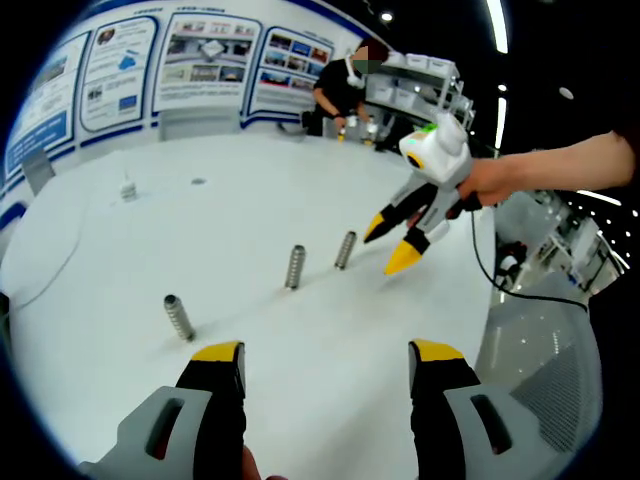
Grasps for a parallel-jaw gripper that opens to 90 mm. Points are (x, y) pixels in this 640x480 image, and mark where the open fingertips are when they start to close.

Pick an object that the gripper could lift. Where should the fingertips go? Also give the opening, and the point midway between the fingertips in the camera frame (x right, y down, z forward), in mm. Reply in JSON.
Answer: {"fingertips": [[171, 348], [191, 297]], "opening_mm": 54, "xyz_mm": [-120, 65, 141]}

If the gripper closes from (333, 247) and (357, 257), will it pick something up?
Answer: Yes

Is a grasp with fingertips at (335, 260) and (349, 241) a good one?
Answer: Yes

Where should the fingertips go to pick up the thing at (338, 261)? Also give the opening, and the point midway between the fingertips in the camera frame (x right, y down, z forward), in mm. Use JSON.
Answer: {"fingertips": [[330, 245], [361, 258]], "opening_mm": 43, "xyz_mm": [29, 10, 275]}

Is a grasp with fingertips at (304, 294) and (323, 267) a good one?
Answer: No

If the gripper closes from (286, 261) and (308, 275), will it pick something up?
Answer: Yes

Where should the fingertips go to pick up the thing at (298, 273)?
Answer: [[278, 283], [309, 258]]

